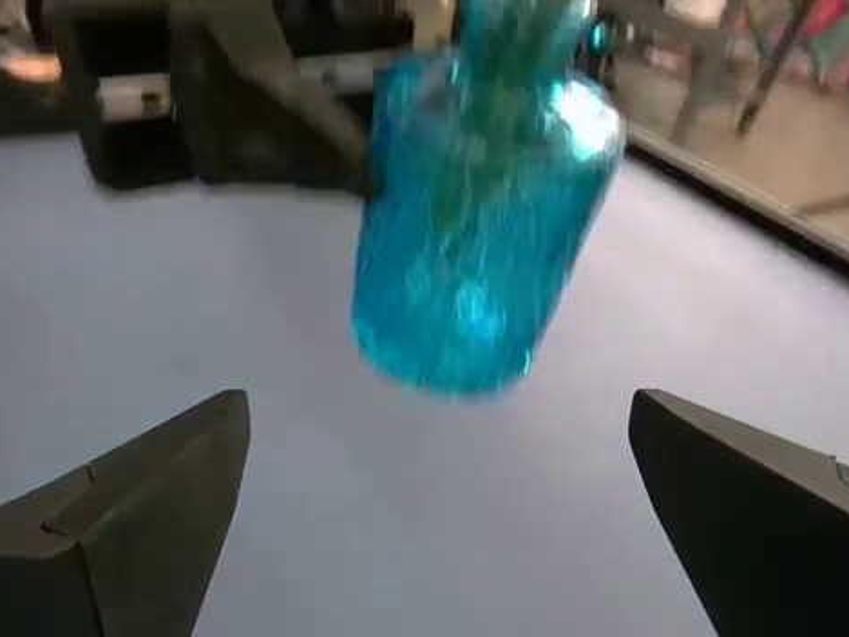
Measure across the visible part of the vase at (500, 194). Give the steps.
Real size ≈ 5.6 cm
Endpoints: (376, 179), (598, 207)
Size in the image = √((598 - 376)² + (207 - 179)²) = 224 px
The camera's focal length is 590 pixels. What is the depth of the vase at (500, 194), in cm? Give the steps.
Depth = focal length · real size / size in the image = 590 · 5.6 / 224 = 14.8 cm
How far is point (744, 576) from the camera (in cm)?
8.0
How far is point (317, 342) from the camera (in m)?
0.309
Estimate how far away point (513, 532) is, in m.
0.237
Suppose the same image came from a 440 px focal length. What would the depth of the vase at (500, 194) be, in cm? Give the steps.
Depth = focal length · real size / size in the image = 440 · 5.6 / 224 = 11.0 cm
